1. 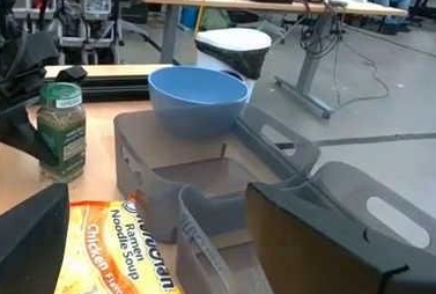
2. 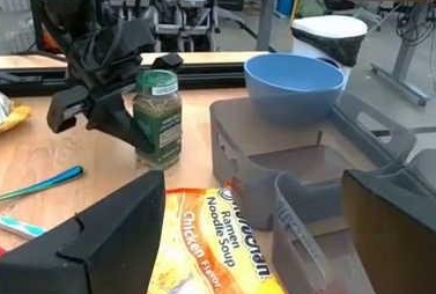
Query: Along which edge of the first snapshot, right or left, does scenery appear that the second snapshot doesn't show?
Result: right
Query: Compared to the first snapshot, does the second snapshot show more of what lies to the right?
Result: no
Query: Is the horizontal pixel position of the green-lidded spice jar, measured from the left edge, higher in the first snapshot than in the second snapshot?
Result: no
